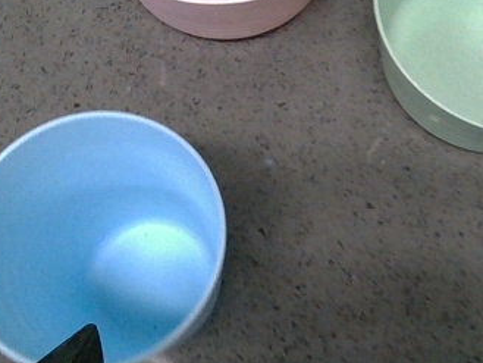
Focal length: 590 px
How far the fingers are from the blue cup @ <93, 224> in millimeters? ~149 mm.
